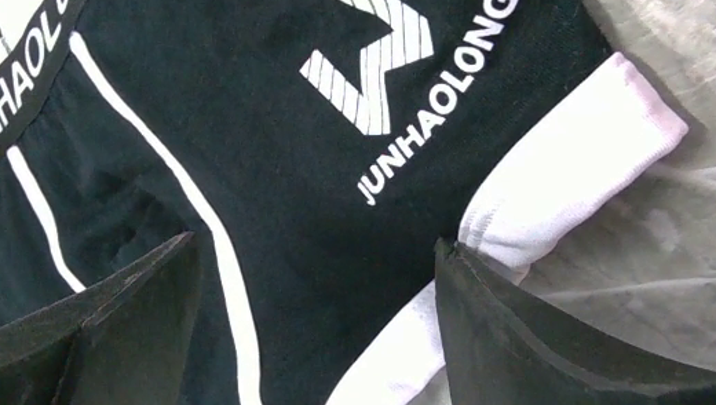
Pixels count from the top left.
Say how far the spot at pixel (529,287) is from the spot at pixel (355,59). Use cm.
Answer:
approx. 6.8 centimetres
Tell me the distance between the camera and the spot at pixel (205,354). Use cm.
Answer:
approx. 21.8 centimetres
Depth check: is the spot at pixel (485,248) in front of the spot at pixel (271,280) from the camera's point of view?
Answer:
yes
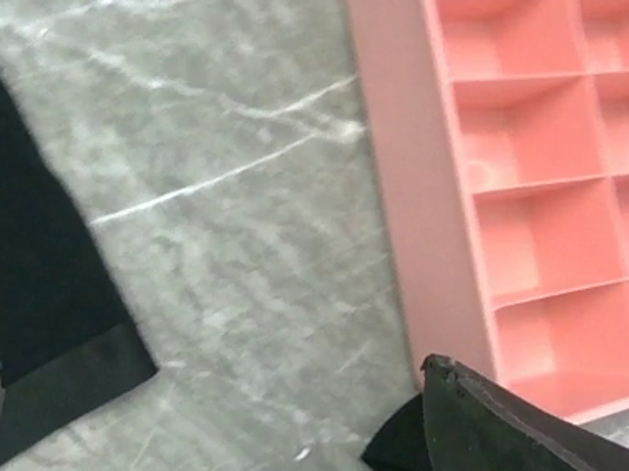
Say how far the spot at pixel (304,194) is from the spot at pixel (420,184). Use cm.
Answer:
approx. 6.6 centimetres
Tell me the distance between the camera and the spot at pixel (304,194). Use cm.
Answer:
approx. 41.1 centimetres
Depth check: is the spot at pixel (229,37) in front of the spot at pixel (32,291) from the camera's point of view?
Answer:
no
